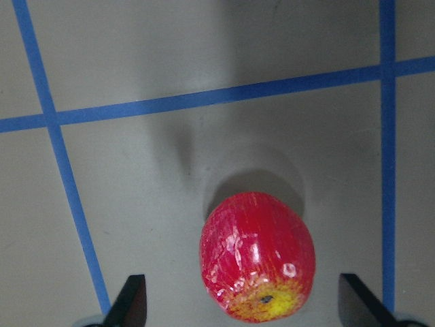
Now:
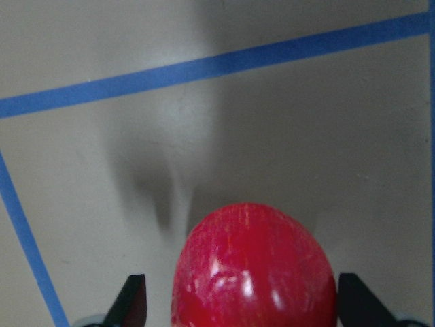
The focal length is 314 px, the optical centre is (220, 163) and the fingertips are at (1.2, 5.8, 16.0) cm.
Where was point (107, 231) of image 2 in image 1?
[140, 211]
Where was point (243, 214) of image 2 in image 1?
[252, 199]
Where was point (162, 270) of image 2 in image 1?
[181, 241]
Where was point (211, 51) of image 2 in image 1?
[226, 85]
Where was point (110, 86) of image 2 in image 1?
[151, 105]
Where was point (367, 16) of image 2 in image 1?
[337, 66]
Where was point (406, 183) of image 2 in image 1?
[363, 184]
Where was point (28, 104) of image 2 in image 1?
[90, 115]
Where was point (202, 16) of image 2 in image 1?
[221, 61]
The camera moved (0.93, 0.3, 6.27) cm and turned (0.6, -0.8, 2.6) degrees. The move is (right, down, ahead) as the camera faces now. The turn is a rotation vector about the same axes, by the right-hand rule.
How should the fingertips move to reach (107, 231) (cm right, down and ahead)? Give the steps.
Match in image 1: (140, 211)
Lens distortion: small
Without the rotation = (140, 211) rotated by (-0.6, 0.8, -2.6) degrees = (147, 218)
Shift in x = 147 - 107 = 40 px
Pixels from centre = 147 - 220 = -73 px
Depth = (focal length × move right - pixels from centre × move ahead) / shift = (314 × 0.93 - (-73) × 6.27) / 40 = (292.02 - (-457.71)) / 40 = 749.73 / 40 = 18.7 cm
Right of the camera = (x - centre x) × depth / focal length = (107 - 220) × 18.7 / 314 = -6.7 cm
Down from the camera = (y - centre y) × depth / focal length = (231 - 163) × 18.7 / 314 = 4.0 cm
Offset = (right, down, depth) - fingertips = (-6.7, 4.0, 18.7) - (1.2, 5.8, 16.0) = (-7.9, -1.8, 2.7) cm
If I closed now, would that point be between the fingertips? no
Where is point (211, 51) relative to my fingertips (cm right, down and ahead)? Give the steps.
Match in image 1: (226, 85)
Lens distortion: small
Without the rotation = (226, 85) rotated by (-0.6, 0.8, -2.6) degrees = (227, 88)
Shift in y = 88 - 51 = 37 px
Pixels from centre = 88 - 163 = -75 px
Depth = (focal length × move down - pixels from centre × move ahead) / shift = (314 × 0.3 - (-75) × 6.27) / 37 = (94.2 - (-470.25)) / 37 = 564.45 / 37 = 15.3 cm
Right of the camera = (x - centre x) × depth / focal length = (211 - 220) × 15.3 / 314 = -0.4 cm
Down from the camera = (y - centre y) × depth / focal length = (51 - 163) × 15.3 / 314 = -5.5 cm
Offset = (right, down, depth) - fingertips = (-0.4, -5.5, 15.3) - (1.2, 5.8, 16.0) = (-1.6, -11.3, -0.7) cm
If I closed now, would that point be between the fingertips? no
